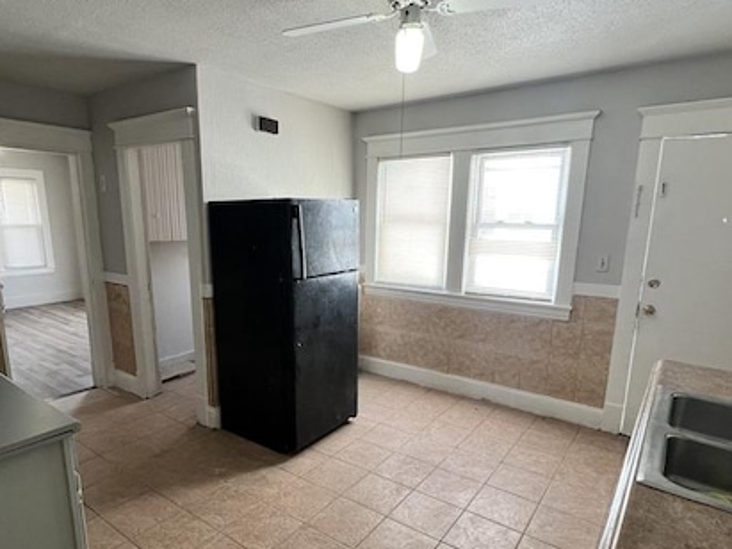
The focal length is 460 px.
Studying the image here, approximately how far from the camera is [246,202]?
279cm

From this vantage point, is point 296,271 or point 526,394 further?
point 526,394

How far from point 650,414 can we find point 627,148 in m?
2.14

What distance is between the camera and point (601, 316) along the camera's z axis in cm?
330

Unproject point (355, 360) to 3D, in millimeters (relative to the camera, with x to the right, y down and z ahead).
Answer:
(-90, 649, 3292)

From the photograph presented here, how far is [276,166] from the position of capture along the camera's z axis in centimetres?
354

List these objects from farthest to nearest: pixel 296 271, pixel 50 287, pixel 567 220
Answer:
pixel 50 287, pixel 567 220, pixel 296 271

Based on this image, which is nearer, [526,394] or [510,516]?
[510,516]

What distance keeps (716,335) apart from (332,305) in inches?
94.2

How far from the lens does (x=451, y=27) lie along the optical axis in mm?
2416

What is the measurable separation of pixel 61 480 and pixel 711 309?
3505 mm

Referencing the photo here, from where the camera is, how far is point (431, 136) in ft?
12.8

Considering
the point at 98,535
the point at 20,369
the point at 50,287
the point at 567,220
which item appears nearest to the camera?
the point at 98,535

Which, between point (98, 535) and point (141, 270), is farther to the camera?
point (141, 270)

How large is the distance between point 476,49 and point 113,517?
3180mm

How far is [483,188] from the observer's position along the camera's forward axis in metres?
3.78

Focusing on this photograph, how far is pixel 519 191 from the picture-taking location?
364 centimetres

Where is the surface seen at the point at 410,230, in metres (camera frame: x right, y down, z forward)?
(0.38, -0.36, 4.17)

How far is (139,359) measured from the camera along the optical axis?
144 inches

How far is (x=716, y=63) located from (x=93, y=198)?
14.2 ft

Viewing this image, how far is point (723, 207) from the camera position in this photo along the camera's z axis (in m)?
2.90

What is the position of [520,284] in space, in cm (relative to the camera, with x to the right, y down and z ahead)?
(119, 10, 365)

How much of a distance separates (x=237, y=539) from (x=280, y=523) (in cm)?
23
